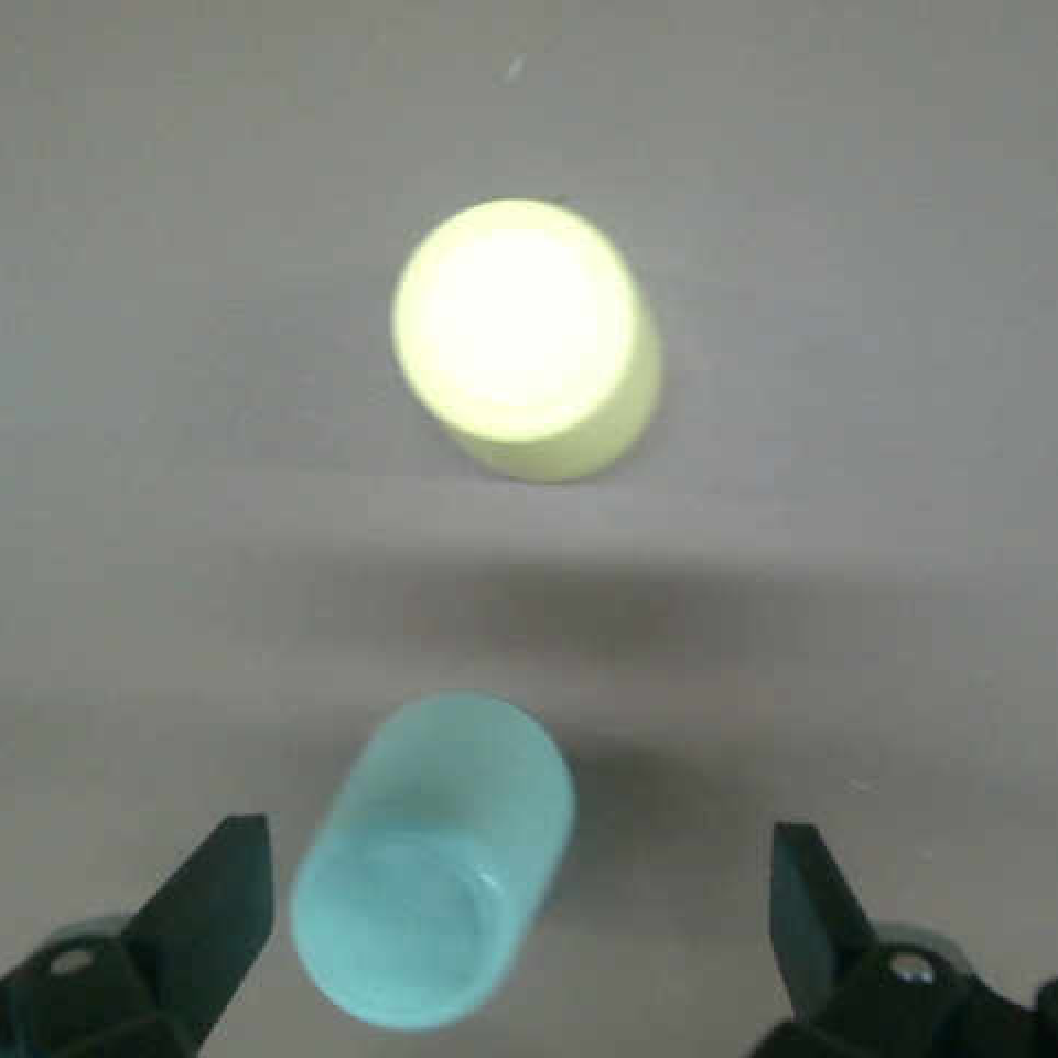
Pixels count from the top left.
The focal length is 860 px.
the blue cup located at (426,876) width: 6.1 cm
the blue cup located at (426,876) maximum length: 10.1 cm
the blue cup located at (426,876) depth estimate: 20.2 cm
